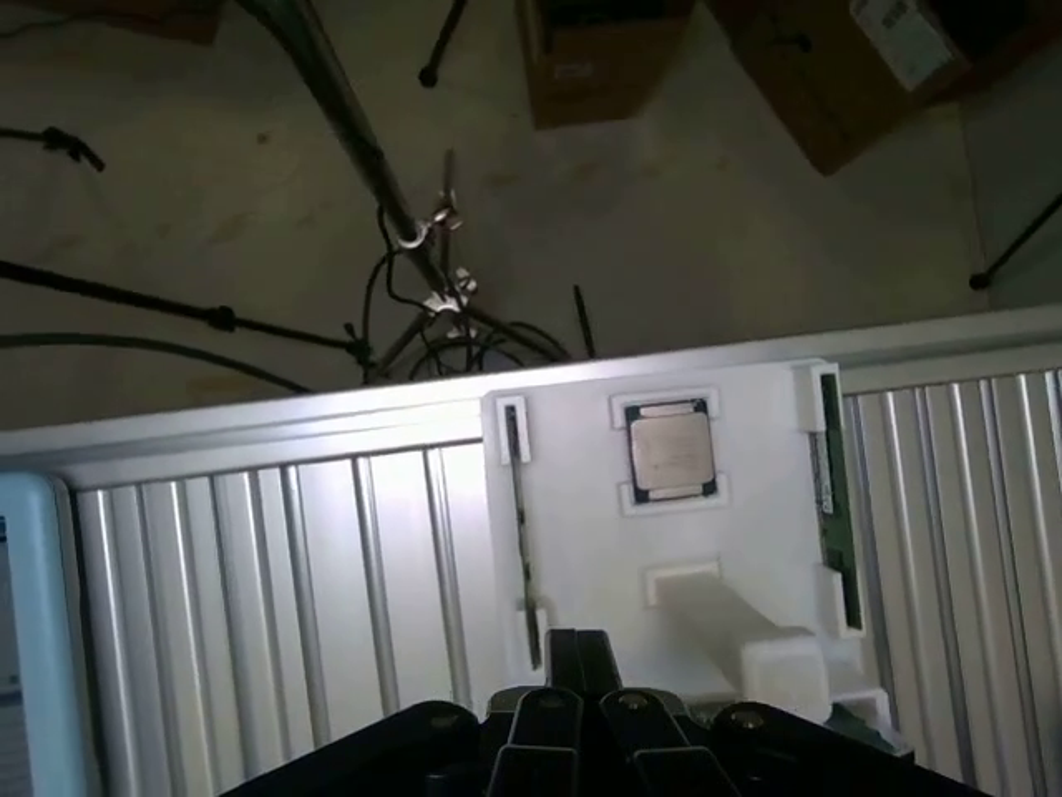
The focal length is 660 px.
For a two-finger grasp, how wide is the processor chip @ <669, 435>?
I'd estimate 0.044 m.
